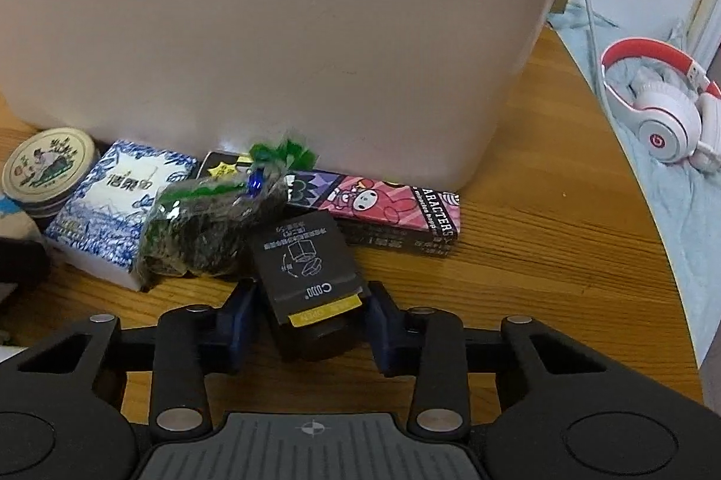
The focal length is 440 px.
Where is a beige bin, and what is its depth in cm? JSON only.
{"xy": [206, 13], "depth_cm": 13.8}
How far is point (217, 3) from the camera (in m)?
0.14
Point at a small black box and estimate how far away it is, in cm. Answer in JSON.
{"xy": [311, 279], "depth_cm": 12.7}
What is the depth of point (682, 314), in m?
0.17
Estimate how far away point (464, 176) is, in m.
0.19
